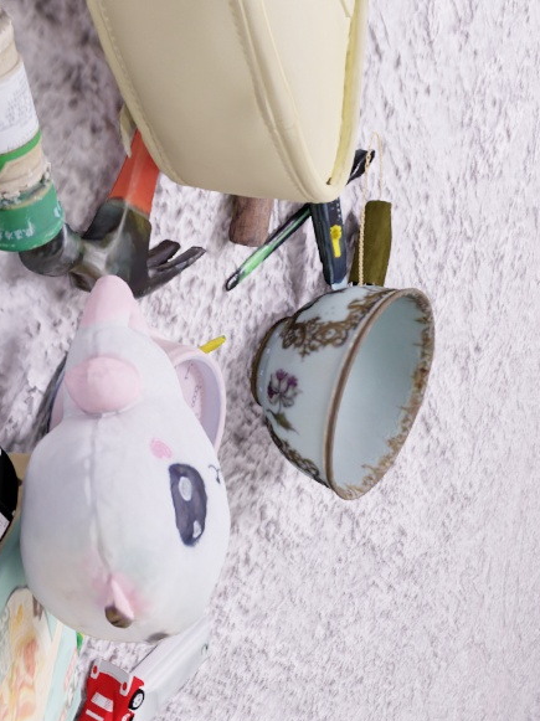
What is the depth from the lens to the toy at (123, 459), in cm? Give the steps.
Edges: (125, 285), (60, 620)
True size across the view ≈ 16.8 cm
Size in the image = √((125 − 60)² + (620 − 285)²) = 341 px
Focal length ≈ 1140 px
Distance = focal length × true size ÷ size in the image = 1140 × 16.8 ÷ 341 = 56.2 cm
